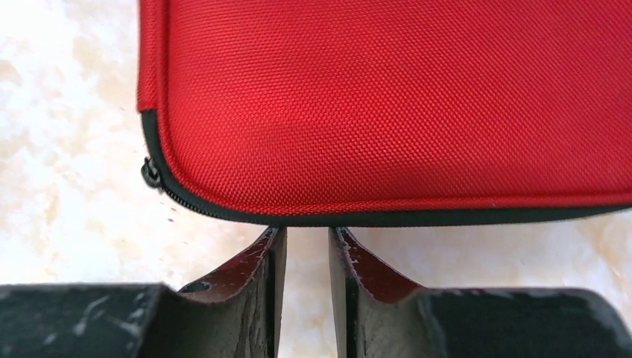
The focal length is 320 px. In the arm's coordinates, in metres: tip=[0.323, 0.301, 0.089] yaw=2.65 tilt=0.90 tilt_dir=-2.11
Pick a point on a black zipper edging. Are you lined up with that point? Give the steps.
Black zipper edging: pixel (433, 218)
Spot straight below the gripper: (307, 225)
Gap right in the picture ≈ 0.049 m
Gap up in the picture ≈ 0.006 m
Picture right, in the arm's axes = (cos(yaw), sin(yaw)) = (cos(2.65), sin(2.65)) = (-0.882, 0.472)
Picture up, in the arm's axes = (-sin(yaw), cos(yaw)) = (-0.472, -0.882)
Move = gap right × picture right + gap up × picture up = 0.049 × (-0.882, 0.472) + 0.006 × (-0.472, -0.882) = (-0.046, 0.018) m
Target = tip + move = (0.323, 0.301) + (-0.046, 0.018) = (0.277, 0.319) m
Length of the move = √((-0.046)² + 0.018²) = 0.049 m
Lined up (within 0.02 m)? 0.049 ≥ 0.02, so no
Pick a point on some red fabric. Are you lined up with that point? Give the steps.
Red fabric: pixel (340, 106)
Spot straight below the gripper: (307, 225)
Gap right in the picture ≈ 0.012 m
Gap up in the picture ≈ 0.050 m
Picture right, in the arm's axes = (cos(yaw), sin(yaw)) = (cos(2.65), sin(2.65)) = (-0.882, 0.472)
Picture up, in the arm's axes = (-sin(yaw), cos(yaw)) = (-0.472, -0.882)
Move = gap right × picture right + gap up × picture up = 0.012 × (-0.882, 0.472) + 0.050 × (-0.472, -0.882) = (-0.034, -0.038) m
Target = tip + move = (0.323, 0.301) + (-0.034, -0.038) = (0.289, 0.263) m
Length of the move = √((-0.034)² + (-0.038)²) = 0.051 m
Lined up (within 0.02 m)? 0.051 ≥ 0.02, so no
